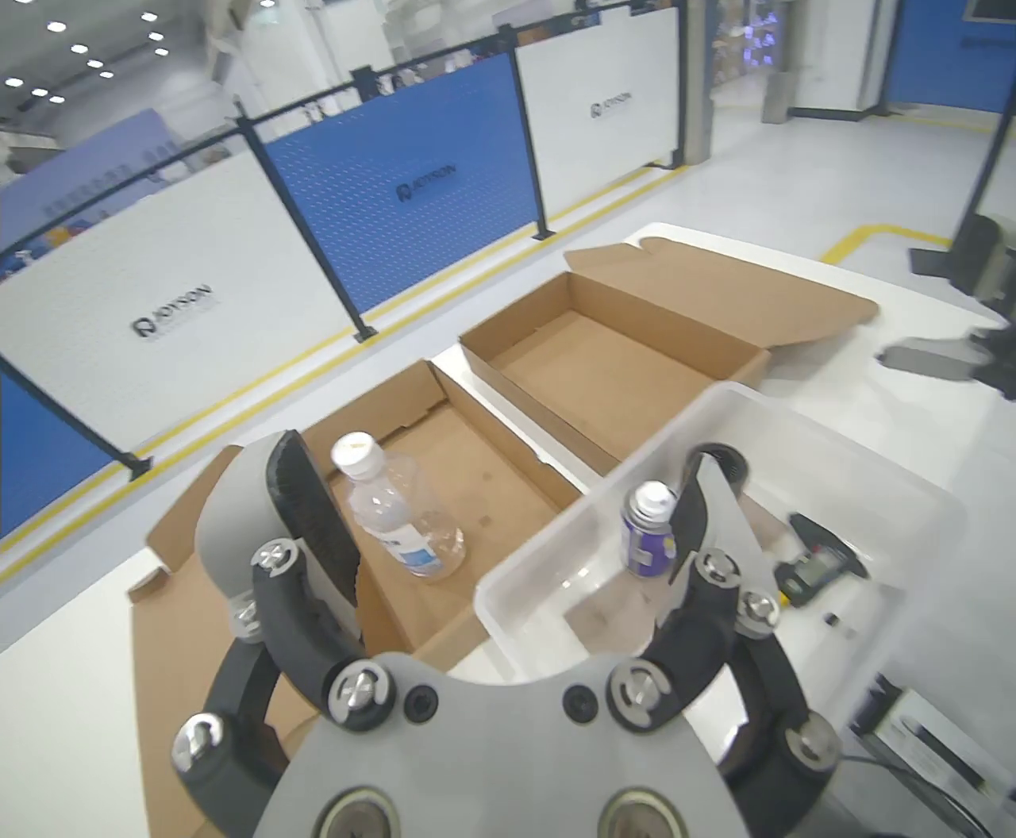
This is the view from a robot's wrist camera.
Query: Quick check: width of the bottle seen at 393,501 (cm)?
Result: approximately 6.0 cm
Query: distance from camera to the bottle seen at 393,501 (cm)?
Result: approximately 28.7 cm
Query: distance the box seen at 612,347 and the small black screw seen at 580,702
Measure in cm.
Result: approximately 53.3 cm
